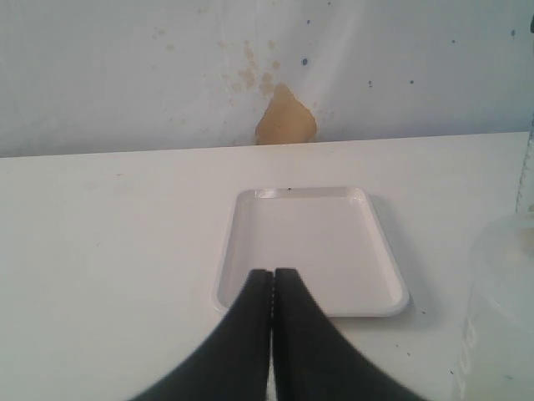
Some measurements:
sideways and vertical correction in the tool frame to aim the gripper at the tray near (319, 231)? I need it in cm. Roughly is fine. right by 6, down by 15
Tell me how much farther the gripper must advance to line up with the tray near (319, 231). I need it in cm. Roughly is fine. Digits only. 33
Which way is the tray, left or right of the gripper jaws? right
